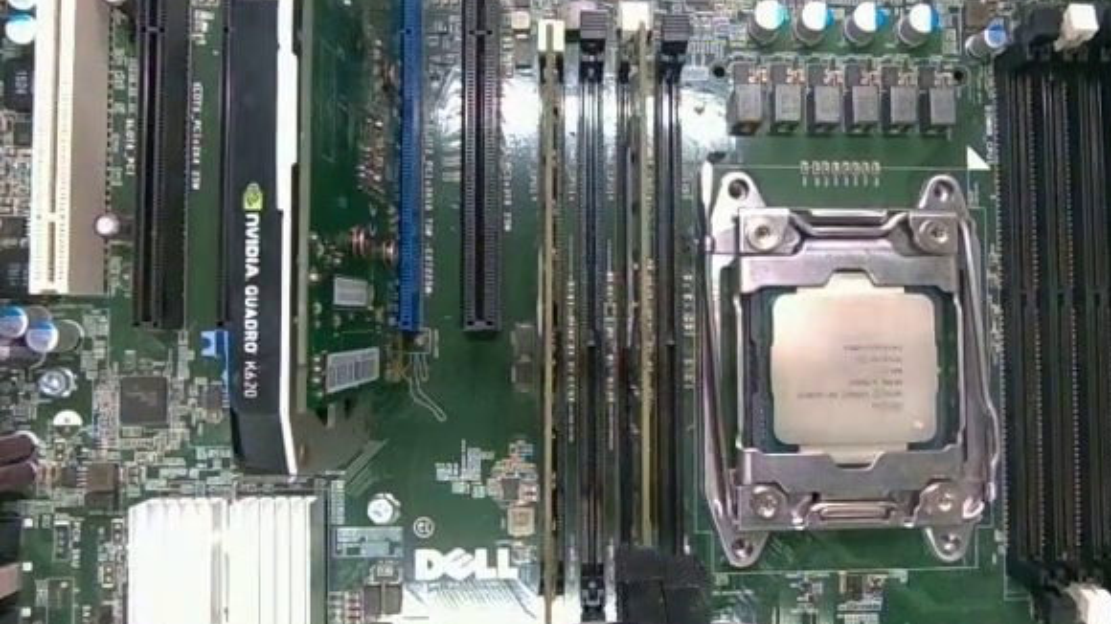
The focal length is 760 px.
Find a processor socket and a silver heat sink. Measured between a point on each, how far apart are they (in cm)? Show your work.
Processor socket: pixel (853, 360), depth ≈ 19.5 cm
Silver heat sink: pixel (217, 582), depth ≈ 18.3 cm
Difference across the image ≈ 16.7 cm
Depth difference = 19.5 - 18.3 = 1.2 cm
Distance = sqrt(difference across the image^2 + depth difference^2) = sqrt(16.7^2 + 1.2^2) = 16.7 cm
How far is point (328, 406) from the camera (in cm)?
14.7
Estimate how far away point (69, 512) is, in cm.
19.1
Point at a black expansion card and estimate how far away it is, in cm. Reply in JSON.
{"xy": [257, 209], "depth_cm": 12.8}
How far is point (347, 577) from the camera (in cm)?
19.4
